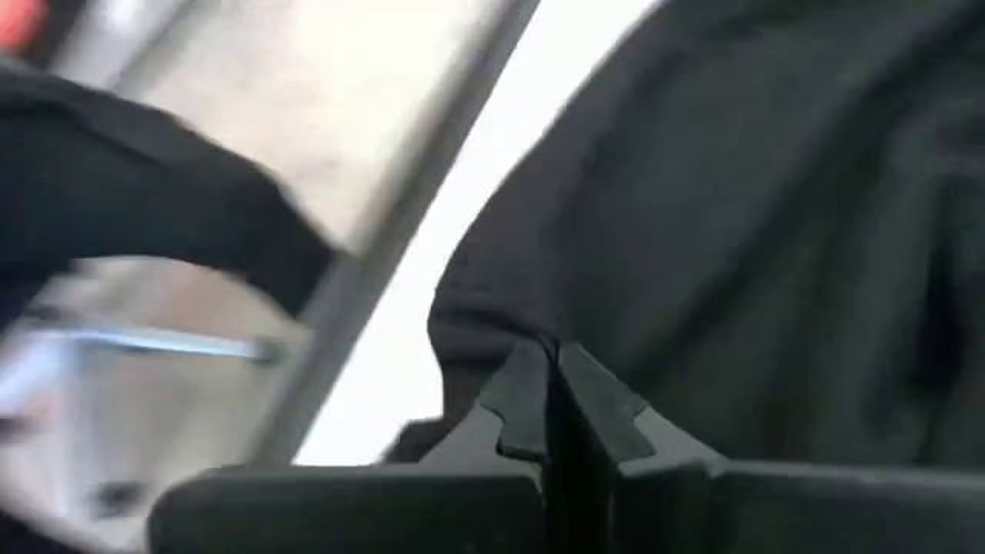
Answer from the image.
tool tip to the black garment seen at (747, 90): 12.4 cm
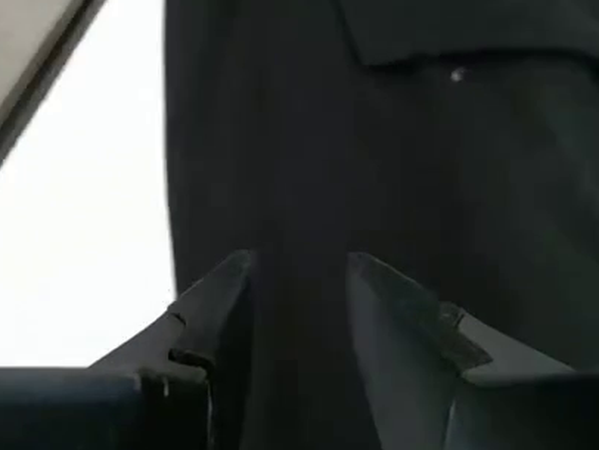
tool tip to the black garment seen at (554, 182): 13.4 cm
